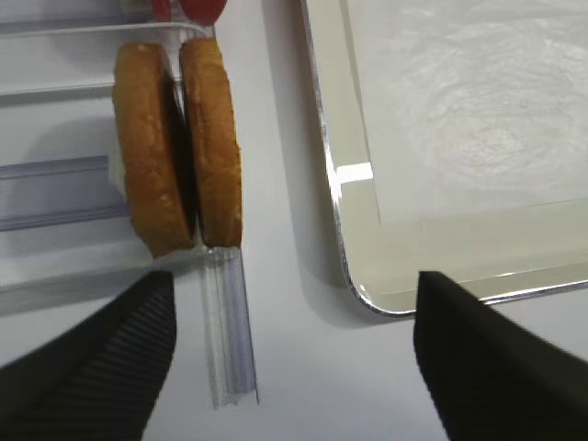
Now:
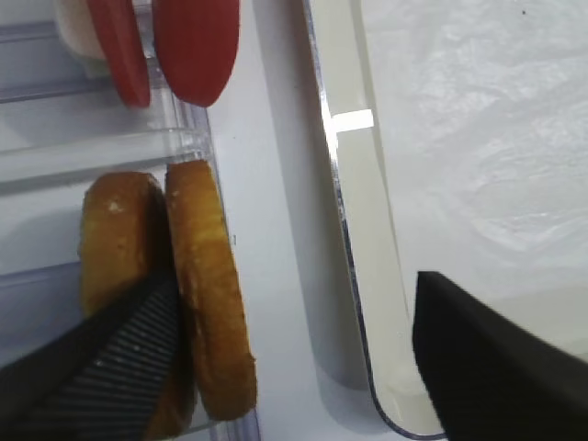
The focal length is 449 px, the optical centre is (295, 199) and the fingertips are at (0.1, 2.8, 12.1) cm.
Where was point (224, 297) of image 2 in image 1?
[219, 95]
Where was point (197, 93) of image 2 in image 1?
[205, 11]
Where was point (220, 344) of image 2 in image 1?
[214, 129]
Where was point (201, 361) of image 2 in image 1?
[200, 144]
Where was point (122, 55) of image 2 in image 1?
out of view
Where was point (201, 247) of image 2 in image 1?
[204, 65]
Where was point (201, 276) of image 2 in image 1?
[203, 81]
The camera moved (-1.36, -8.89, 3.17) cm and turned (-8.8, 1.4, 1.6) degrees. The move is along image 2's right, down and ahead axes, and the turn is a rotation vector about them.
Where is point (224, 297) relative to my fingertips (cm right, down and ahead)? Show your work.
In image 1: (219, 95)
Lens distortion: small
With the camera's turn undone = (219, 95) rotated by (8.8, -1.4, -1.6) degrees = (200, 21)
Shift in y = 21 − 297 = -276 px
Pixels from centre = 21 − 199 = -178 px
Depth = (focal length × move down − pixels from centre × move ahead) / shift = (449 × (-8.89) − (-178) × 3.17) / (-276) = (-3991.61 − (-564.26)) / (-276) = -3427.35 / (-276) = 12.4 cm
Right of the camera = (x − centre x) × depth / focal length = (224 − 295) × 12.4 / 449 = -2.0 cm
Down from the camera = (y − centre y) × depth / focal length = (297 − 199) × 12.4 / 449 = 2.7 cm
From the fingertips = (right, down, depth) − fingertips = (-2.0, 2.7, 12.4) − (0.1, 2.8, 12.1) = (-2.1, -0.1, 0.3) cm
Between the fingers? maybe
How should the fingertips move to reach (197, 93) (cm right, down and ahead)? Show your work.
In image 1: (205, 11)
Lens distortion: small
With the camera's turn undone = (205, 11) rotated by (8.8, -1.4, -1.6) degrees = (179, -75)
Shift in y = -75 − 93 = -168 px
Pixels from centre = -75 − 199 = -274 px
Depth = (focal length × move down − pixels from centre × move ahead) / shift = (449 × (-8.89) − (-274) × 3.17) / (-168) = (-3991.61 − (-868.58)) / (-168) = -3123.03 / (-168) = 18.6 cm
Right of the camera = (x − centre x) × depth / focal length = (197 − 295) × 18.6 / 449 = -4.1 cm
Down from the camera = (y − centre y) × depth / focal length = (93 − 199) × 18.6 / 449 = -4.4 cm
From the fingertips = (right, down, depth) − fingertips = (-4.1, -4.4, 18.6) − (0.1, 2.8, 12.1) = (-4.2, -7.2, 6.5) cm
Between the fingers? no
